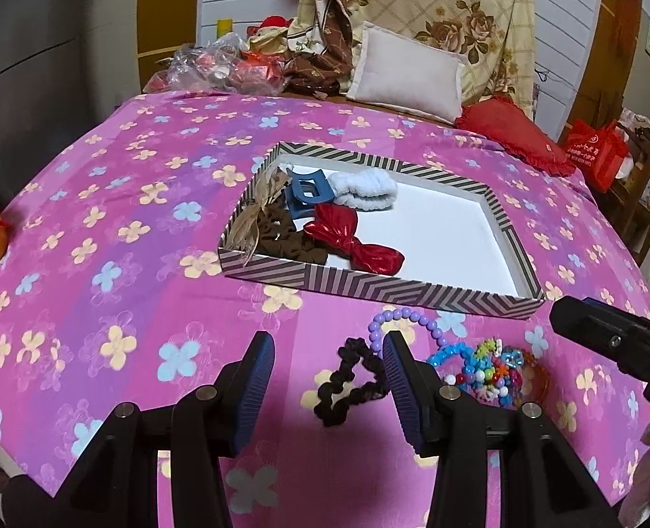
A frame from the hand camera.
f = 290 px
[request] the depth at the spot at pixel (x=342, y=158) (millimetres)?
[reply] About 390 millimetres from the camera.
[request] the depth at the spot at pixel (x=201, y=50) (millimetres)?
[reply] About 697 millimetres from the camera.
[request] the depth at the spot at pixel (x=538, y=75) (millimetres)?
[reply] About 774 millimetres from the camera.
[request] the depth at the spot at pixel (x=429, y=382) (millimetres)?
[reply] About 83 millimetres from the camera.
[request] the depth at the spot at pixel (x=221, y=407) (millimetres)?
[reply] About 72 millimetres from the camera.
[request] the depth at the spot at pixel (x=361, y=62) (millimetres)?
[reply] About 816 millimetres from the camera.
